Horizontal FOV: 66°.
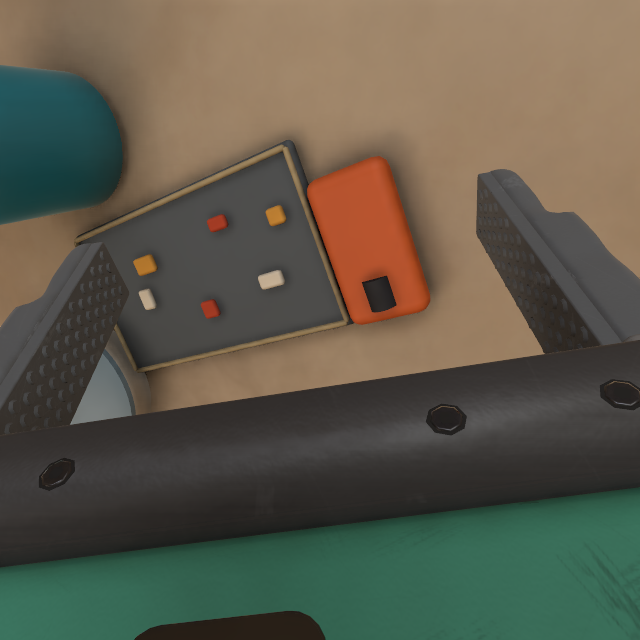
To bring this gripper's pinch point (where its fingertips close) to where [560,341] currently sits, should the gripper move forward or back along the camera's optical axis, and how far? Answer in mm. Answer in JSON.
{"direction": "back", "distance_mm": 52}

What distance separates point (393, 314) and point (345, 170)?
9.4 centimetres

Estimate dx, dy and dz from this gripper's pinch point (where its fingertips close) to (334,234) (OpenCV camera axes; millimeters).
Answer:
(18, -29, 161)

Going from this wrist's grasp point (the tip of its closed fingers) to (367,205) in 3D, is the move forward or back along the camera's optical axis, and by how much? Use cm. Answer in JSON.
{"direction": "forward", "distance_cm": 14.6}

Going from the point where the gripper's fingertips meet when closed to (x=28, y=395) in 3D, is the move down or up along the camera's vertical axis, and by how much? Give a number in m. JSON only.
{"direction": "down", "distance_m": 0.041}

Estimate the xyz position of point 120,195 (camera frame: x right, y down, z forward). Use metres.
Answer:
(-0.158, -0.099, 0.391)

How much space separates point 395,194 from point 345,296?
0.237 ft

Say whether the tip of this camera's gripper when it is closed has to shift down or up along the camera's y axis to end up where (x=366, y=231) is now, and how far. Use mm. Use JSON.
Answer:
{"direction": "up", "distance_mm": 29}

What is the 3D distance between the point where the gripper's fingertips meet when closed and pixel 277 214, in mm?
186

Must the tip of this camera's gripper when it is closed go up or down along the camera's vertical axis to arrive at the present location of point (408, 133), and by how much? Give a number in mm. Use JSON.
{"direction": "up", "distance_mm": 85}

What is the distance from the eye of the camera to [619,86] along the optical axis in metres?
0.247

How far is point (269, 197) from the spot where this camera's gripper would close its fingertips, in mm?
193

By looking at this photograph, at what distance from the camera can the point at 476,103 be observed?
273 millimetres

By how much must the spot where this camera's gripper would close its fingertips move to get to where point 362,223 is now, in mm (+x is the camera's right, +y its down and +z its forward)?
(35, -34, 151)

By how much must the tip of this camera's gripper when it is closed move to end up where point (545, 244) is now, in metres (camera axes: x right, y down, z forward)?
(0.058, 0.009, -0.043)

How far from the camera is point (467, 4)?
0.259 m

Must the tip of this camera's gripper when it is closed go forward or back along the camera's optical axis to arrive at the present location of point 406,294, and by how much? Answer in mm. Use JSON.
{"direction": "forward", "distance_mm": 156}

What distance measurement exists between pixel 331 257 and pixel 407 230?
51 millimetres

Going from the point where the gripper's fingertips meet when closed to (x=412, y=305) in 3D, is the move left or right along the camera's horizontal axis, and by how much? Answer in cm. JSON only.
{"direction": "right", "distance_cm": 6.6}

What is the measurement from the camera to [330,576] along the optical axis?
0.047 metres
